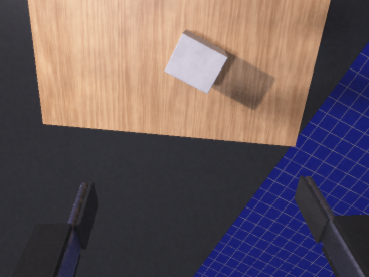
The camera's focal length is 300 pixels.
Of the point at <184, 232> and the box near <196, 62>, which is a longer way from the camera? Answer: the point at <184, 232>
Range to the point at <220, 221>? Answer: 58.3 centimeters
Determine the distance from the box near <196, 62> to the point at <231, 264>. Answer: 136.4 centimeters
